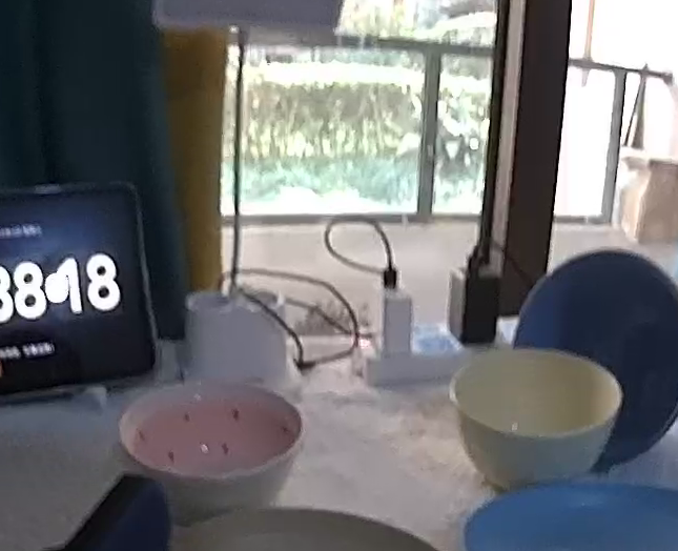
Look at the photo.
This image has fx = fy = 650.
| the point at (x=371, y=261) depth (from camera) | 2165 mm |
| camera depth of the point at (x=633, y=88) | 2297 mm |
| the point at (x=137, y=427) depth (from camera) | 401 mm |
